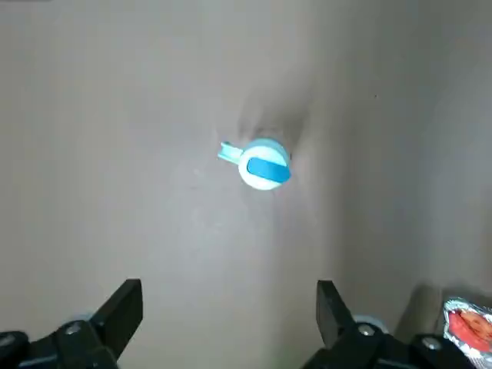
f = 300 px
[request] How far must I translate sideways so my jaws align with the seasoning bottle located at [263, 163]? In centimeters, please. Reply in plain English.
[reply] Estimate: 2.4 centimetres to the right.
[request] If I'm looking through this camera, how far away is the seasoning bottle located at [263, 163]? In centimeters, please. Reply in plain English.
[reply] The camera is 36.1 centimetres from the seasoning bottle located at [263, 163].
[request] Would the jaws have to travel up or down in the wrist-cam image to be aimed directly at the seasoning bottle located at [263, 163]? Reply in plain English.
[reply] Shift up, then it points at the seasoning bottle located at [263, 163].
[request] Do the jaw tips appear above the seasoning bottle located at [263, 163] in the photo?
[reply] No.
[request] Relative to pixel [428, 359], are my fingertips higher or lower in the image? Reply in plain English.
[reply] In the image, the fingertips appear higher than pixel [428, 359].
